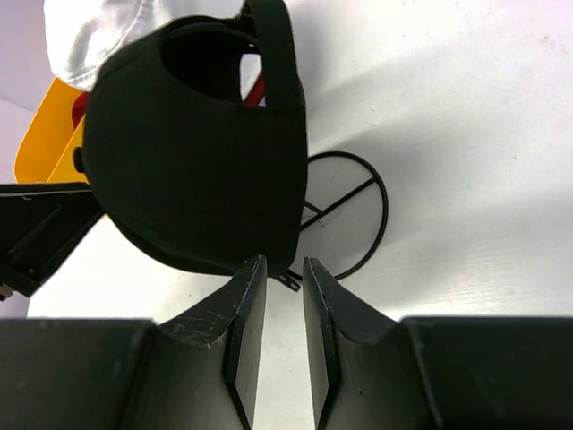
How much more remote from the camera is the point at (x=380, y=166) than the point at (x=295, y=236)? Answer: Around 16.1 centimetres, I think.
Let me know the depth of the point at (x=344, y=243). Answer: The depth is 35.1 centimetres.
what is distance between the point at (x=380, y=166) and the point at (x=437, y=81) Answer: It's about 9.9 centimetres.
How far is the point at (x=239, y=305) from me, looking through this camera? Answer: I'd say 9.0 centimetres.
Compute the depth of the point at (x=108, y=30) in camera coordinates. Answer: The point at (x=108, y=30) sits about 28.2 centimetres away.
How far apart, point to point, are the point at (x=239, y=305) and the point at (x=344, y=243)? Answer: Close to 27.0 centimetres.
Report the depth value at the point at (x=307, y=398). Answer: I'd say 32.9 centimetres.
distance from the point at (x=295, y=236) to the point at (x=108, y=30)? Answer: Looks like 23.7 centimetres.
